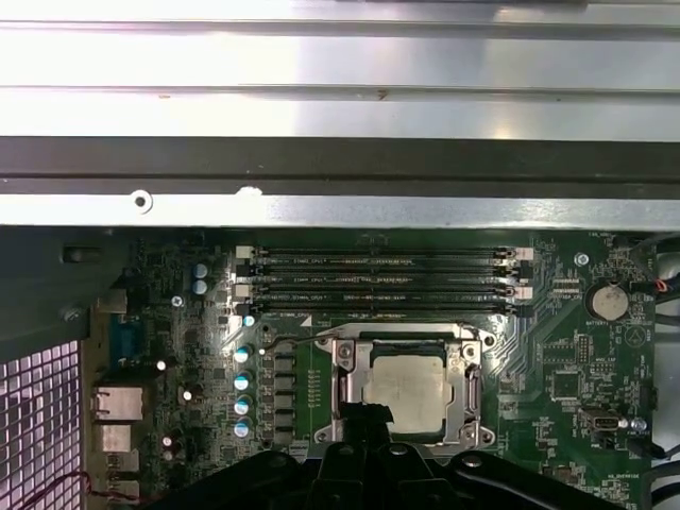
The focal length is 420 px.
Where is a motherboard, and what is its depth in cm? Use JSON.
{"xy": [502, 342], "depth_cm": 24.2}
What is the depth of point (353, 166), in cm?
8.9
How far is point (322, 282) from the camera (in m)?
0.240
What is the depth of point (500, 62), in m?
0.262
